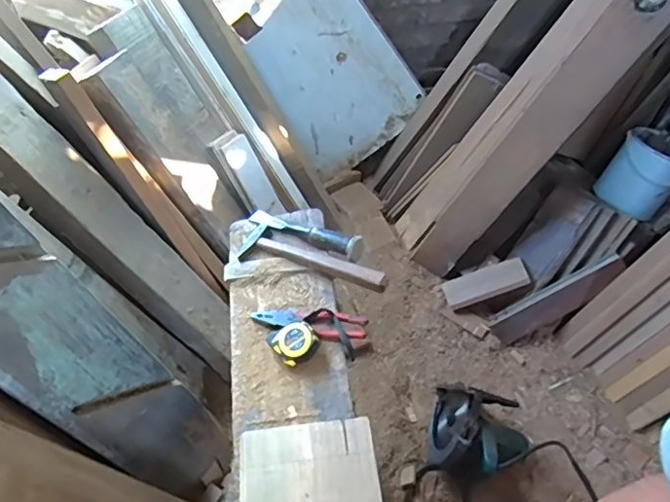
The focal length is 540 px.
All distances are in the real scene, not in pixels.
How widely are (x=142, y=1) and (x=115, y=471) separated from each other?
3.241 feet

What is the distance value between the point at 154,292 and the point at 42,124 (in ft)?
1.29

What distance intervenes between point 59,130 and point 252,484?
748mm

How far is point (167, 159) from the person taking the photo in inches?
47.47

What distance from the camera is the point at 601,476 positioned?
1.32 m

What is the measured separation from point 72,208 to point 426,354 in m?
0.96

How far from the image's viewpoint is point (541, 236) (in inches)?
59.82

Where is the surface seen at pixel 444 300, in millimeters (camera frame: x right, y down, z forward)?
(302, 135, 1533)

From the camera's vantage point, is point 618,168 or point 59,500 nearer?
point 59,500

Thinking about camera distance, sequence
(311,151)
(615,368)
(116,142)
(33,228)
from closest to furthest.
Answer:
1. (33,228)
2. (116,142)
3. (615,368)
4. (311,151)

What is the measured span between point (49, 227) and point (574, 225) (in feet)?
4.09

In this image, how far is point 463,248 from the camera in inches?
61.22

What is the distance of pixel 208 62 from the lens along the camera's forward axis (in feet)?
4.34

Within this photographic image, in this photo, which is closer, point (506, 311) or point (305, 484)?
point (305, 484)

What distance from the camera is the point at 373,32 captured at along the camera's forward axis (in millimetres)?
1475

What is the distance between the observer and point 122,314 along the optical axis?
1126 mm

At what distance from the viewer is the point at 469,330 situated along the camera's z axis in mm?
1524

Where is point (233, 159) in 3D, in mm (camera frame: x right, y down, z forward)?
(-255, -231, 1345)

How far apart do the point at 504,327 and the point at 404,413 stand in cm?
37.0

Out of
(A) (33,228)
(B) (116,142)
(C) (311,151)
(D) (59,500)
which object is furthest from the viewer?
(C) (311,151)

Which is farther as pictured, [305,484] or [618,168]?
[618,168]

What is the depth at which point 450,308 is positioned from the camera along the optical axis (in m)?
1.53

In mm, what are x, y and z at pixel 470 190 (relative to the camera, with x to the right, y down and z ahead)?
(358, -162, 1456)
